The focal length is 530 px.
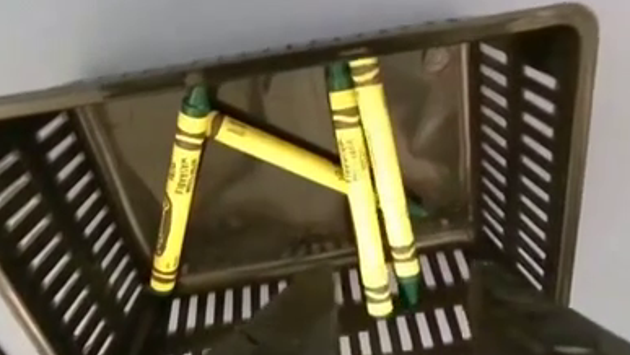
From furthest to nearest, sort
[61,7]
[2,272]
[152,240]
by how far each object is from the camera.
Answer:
[152,240] > [61,7] > [2,272]

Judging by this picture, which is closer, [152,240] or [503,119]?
[503,119]

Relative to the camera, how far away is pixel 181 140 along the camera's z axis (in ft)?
0.544

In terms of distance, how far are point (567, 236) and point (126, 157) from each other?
0.464 feet

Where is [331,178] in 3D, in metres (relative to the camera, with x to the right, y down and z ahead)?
(0.006, 0.000, 0.183)

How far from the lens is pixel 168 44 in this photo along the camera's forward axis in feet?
0.549

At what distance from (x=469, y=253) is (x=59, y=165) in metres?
0.143

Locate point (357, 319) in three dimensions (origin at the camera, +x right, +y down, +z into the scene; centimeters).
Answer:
(1.5, 5.0, 18.4)

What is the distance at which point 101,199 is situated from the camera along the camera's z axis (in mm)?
183

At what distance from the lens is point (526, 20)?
0.112 m

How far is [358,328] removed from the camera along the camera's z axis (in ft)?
0.599

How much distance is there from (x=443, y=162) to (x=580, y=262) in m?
0.083

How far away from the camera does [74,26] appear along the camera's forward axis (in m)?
0.164

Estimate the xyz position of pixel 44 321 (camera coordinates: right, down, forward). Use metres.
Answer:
(-0.076, 0.041, 0.153)

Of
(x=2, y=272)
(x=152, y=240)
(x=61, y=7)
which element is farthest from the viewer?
(x=152, y=240)

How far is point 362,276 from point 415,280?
0.76 inches

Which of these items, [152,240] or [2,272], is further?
[152,240]

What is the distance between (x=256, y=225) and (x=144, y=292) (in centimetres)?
4.9

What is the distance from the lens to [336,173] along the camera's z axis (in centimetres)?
18.3

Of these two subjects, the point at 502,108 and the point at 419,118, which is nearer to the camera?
the point at 502,108

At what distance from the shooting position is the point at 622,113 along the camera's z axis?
7.17 inches

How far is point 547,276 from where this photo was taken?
6.09 inches

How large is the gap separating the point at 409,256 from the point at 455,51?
69 millimetres
